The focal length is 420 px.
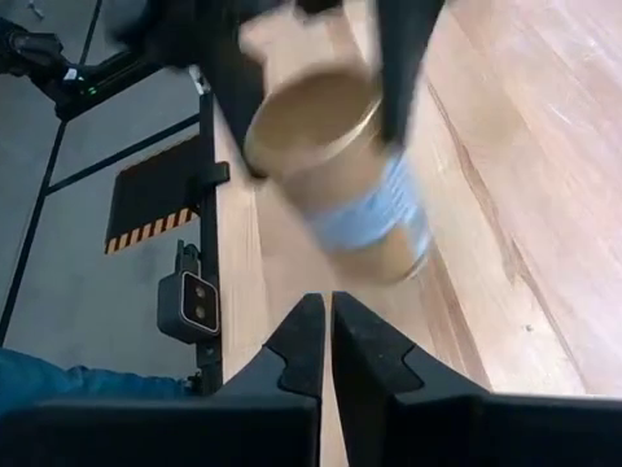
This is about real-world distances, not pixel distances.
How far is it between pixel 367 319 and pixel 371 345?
0.039 ft

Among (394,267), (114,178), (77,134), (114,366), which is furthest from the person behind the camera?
(77,134)

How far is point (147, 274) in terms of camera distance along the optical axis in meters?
1.60

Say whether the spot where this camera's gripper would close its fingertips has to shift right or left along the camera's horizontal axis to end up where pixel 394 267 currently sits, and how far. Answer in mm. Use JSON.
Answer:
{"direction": "right", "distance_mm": 40}

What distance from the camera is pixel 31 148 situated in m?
2.60

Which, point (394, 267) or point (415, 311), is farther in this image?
point (415, 311)

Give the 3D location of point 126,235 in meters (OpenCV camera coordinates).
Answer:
(-0.803, 0.009, 1.772)

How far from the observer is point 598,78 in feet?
1.07

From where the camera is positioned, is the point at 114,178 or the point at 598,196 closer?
the point at 598,196

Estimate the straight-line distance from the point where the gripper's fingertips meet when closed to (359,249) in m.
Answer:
0.09

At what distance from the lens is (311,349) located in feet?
0.23

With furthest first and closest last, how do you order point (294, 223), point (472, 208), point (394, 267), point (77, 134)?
point (77, 134) > point (294, 223) > point (472, 208) > point (394, 267)

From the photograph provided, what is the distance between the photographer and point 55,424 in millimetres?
34

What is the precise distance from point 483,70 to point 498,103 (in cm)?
4.1

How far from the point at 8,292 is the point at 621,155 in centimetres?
235.6

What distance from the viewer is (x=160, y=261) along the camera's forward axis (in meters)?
1.60

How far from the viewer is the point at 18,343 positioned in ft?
5.59

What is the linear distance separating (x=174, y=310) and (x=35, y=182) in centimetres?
257.4

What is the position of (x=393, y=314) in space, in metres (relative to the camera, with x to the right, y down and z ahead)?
(0.057, 0.057, 0.298)

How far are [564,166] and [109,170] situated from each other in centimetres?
217.5

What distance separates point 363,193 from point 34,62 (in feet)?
2.05

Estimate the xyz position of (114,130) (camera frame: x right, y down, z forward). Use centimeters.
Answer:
(-110.6, -57.9, 228.9)

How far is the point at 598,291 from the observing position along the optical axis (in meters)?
0.26

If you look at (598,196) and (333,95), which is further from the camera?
(598,196)

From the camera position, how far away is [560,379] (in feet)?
0.80

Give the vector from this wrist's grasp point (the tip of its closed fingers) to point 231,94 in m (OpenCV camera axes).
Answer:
(-0.039, -0.081, 0.075)

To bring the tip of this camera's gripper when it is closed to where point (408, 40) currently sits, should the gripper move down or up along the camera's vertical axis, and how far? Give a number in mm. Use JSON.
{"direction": "up", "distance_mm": 88}
